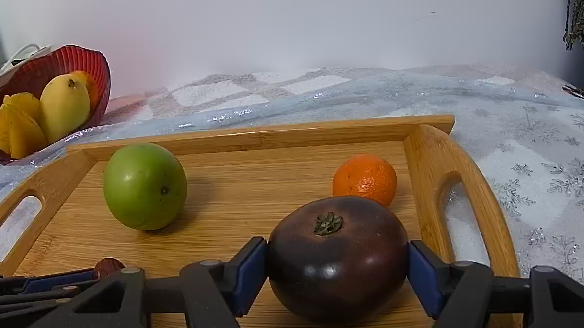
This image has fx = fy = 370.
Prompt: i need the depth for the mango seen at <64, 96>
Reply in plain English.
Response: Roughly 343 millimeters.

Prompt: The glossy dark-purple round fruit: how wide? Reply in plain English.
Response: Approximately 52 millimeters.

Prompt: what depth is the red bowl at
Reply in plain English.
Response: 428 millimeters or so.

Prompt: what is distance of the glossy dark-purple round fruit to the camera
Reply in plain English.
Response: 123 millimeters, roughly.

